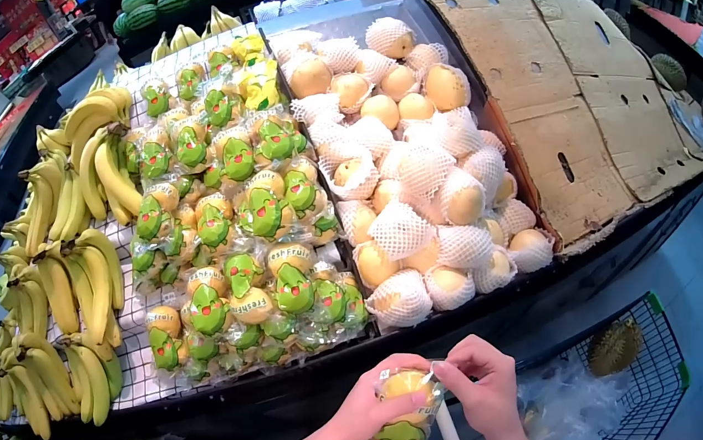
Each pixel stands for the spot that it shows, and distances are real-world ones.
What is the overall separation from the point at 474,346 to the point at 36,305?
94.8cm

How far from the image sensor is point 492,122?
70.1cm

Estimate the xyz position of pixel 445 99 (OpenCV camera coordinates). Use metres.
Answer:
(0.211, -0.266, 0.701)

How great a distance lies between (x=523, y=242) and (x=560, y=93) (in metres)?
0.560

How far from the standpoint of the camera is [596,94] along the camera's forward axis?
85.8 centimetres

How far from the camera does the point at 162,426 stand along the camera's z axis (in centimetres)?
73.4

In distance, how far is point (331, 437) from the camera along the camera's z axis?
321mm

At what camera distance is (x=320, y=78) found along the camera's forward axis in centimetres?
69.0

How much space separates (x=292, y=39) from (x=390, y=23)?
23.4cm

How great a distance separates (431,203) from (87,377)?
824 mm

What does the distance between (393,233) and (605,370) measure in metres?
0.945

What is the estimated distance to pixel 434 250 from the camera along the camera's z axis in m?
0.621

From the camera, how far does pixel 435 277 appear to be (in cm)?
60.1

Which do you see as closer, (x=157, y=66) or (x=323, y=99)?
(x=323, y=99)

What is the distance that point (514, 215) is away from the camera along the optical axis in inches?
25.64

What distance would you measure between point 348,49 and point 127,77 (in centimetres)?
68.1

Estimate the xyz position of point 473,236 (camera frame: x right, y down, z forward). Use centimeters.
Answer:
(22.2, 2.5, 59.2)

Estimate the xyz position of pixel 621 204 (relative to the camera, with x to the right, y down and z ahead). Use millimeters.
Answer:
(760, -68, 732)

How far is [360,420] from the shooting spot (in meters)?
0.316
